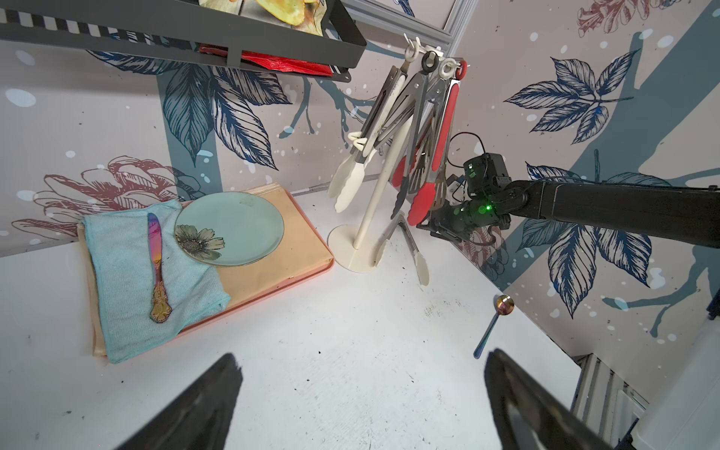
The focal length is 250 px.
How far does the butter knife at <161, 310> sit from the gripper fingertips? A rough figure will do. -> Approx. 42 cm.
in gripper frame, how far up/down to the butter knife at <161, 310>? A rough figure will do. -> Down: 20 cm.
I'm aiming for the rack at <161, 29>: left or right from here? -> Left.
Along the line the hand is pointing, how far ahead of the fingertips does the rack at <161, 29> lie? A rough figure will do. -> Approx. 23 cm.
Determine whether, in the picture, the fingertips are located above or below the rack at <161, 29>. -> Below.
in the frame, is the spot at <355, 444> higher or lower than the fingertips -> Lower.
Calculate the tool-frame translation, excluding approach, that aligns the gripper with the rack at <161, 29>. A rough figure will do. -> Left: 19 cm; up: 13 cm.
